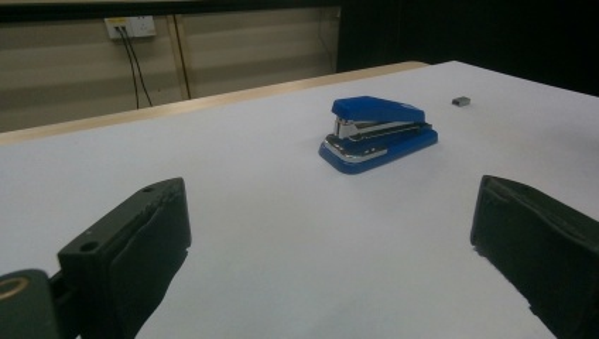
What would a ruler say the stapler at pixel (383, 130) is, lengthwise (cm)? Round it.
11 cm
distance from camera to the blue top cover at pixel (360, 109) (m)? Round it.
0.28 m
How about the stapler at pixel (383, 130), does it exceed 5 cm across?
Yes
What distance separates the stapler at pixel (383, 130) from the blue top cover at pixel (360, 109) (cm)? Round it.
5 cm
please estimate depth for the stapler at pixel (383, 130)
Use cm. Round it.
31 cm
